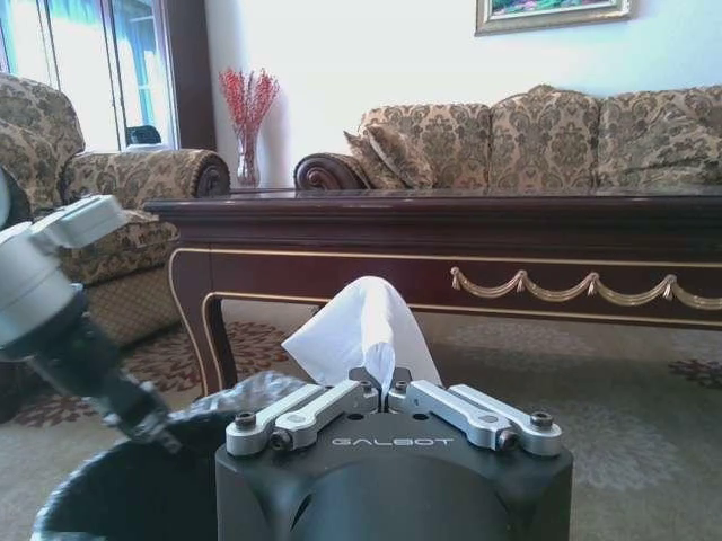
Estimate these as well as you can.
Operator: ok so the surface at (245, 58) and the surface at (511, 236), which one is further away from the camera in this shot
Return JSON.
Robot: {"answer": "surface at (245, 58)"}
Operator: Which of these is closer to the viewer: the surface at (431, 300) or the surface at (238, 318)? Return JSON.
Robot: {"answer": "surface at (431, 300)"}
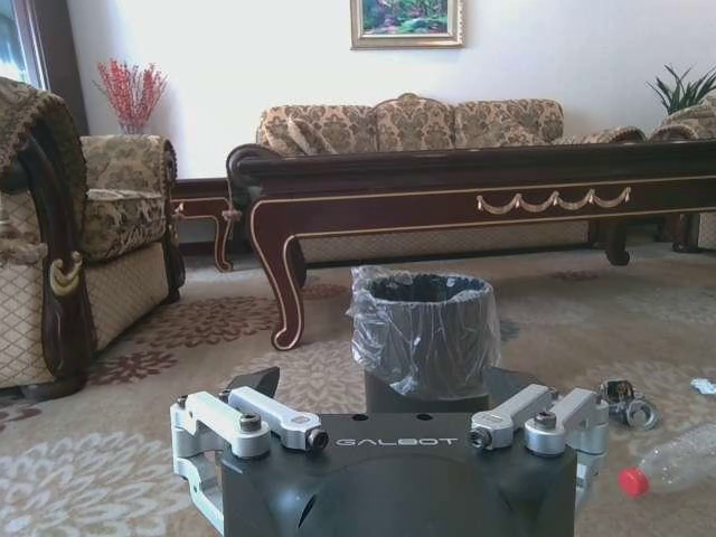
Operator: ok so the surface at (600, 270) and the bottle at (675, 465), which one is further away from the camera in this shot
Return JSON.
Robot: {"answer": "surface at (600, 270)"}
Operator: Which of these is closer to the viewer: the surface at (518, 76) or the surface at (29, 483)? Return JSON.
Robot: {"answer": "surface at (29, 483)"}
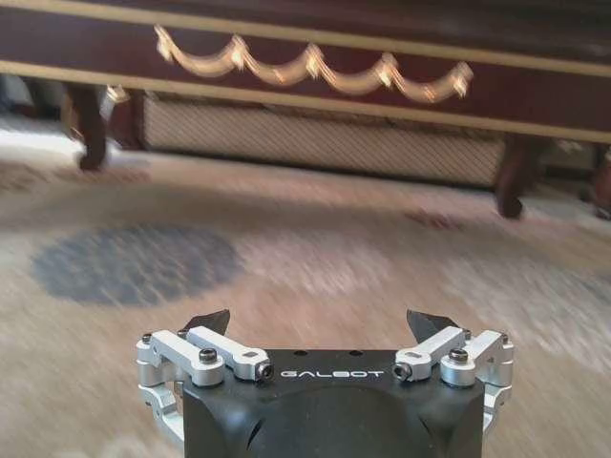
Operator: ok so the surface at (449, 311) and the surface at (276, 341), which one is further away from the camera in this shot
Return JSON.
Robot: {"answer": "surface at (449, 311)"}
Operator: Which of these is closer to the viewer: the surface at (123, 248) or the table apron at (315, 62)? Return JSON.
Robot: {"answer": "table apron at (315, 62)"}
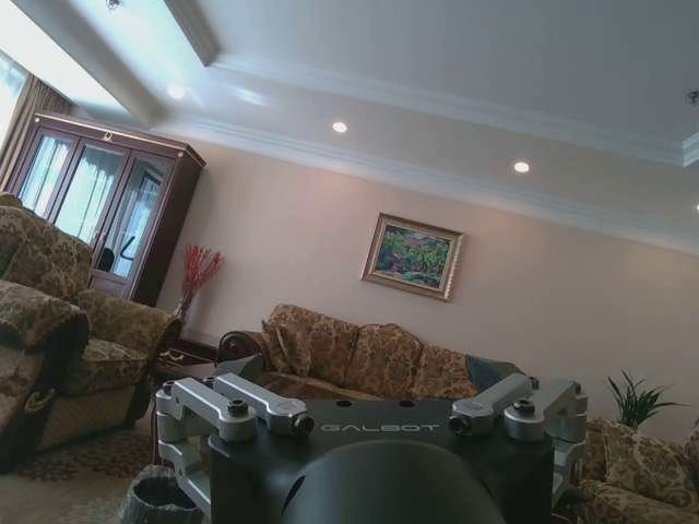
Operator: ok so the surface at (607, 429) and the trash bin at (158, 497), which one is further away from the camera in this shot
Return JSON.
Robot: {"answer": "surface at (607, 429)"}
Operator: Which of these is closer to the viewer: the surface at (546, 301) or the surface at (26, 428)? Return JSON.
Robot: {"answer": "surface at (26, 428)"}
